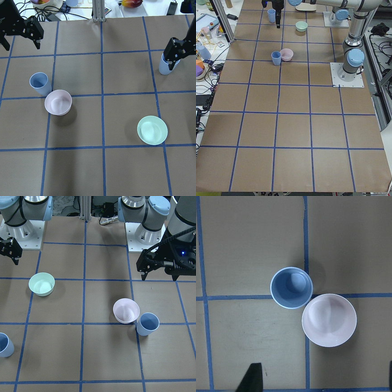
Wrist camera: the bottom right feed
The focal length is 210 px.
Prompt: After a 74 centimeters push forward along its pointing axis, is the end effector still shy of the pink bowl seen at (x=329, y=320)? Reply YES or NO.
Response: NO

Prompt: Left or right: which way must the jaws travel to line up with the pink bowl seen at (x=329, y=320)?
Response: Right

